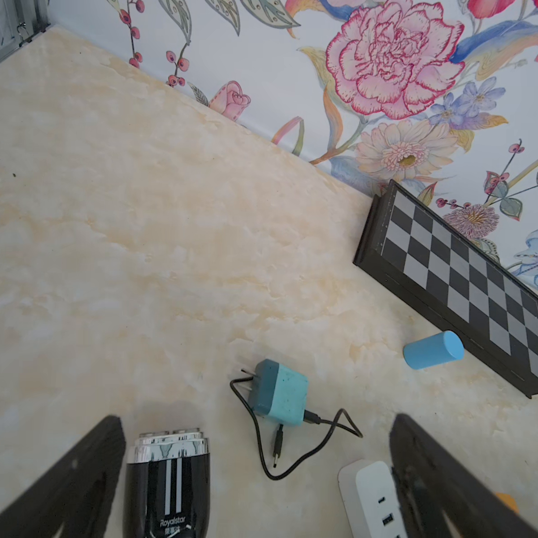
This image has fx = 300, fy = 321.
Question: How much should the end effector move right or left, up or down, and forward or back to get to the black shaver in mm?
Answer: Expressed in the hand's own frame, the displacement to the black shaver is 60 mm to the left, 119 mm down and 51 mm forward.

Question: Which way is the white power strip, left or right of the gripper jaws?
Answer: Aligning the TCP with the white power strip requires a shift to the right.

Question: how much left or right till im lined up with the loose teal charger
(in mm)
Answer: With respect to the gripper tips, the lateral displacement of the loose teal charger is 18 mm to the right.

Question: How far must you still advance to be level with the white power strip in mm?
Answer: The approach depth from the fingertips to the white power strip is about 82 mm.

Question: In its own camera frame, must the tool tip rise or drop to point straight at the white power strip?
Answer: Aiming the end effector at the white power strip requires, in the camera image, a move down.

